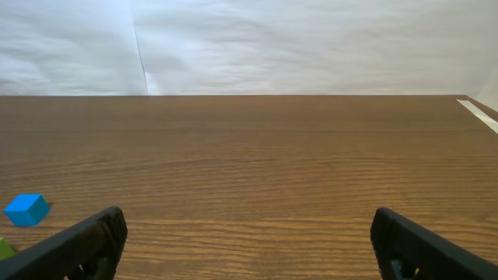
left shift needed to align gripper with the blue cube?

Yes.

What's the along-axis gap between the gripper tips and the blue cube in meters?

~0.141 metres.

